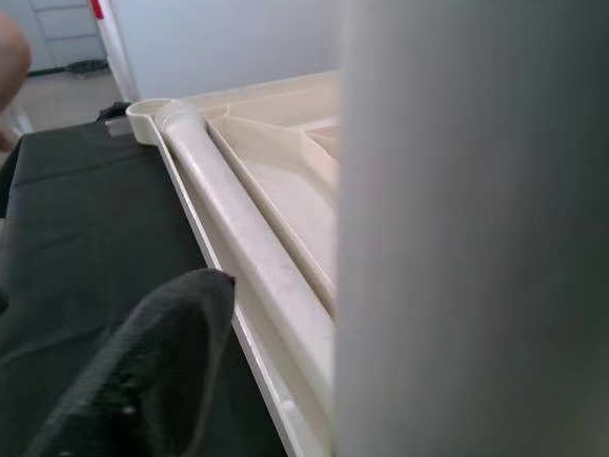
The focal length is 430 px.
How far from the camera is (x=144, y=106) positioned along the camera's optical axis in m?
0.48

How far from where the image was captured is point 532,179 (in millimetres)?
69

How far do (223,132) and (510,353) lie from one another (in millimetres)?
401

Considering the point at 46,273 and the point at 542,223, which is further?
the point at 46,273

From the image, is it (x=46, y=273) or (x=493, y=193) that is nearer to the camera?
(x=493, y=193)

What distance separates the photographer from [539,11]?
8.9cm

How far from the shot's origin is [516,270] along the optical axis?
0.07m

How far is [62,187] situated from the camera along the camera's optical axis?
0.42 m

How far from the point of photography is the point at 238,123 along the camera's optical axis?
1.505 feet

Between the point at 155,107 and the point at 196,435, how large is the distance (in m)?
0.46

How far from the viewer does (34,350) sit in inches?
10.23

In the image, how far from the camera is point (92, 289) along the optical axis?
0.30 meters

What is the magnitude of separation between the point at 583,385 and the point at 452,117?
0.190 ft

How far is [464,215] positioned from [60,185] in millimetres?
435

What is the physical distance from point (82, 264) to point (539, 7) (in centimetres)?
32.8

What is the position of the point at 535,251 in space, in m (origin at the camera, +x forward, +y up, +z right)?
(0.073, -0.004, 0.040)

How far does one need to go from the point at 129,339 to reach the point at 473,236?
6.1cm

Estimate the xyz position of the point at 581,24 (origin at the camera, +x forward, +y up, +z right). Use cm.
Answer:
(8.6, 4.2, 5.7)

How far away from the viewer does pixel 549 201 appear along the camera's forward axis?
0.07 metres

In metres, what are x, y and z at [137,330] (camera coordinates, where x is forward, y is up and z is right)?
(0.069, -0.016, -0.027)

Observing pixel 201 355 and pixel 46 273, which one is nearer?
pixel 201 355
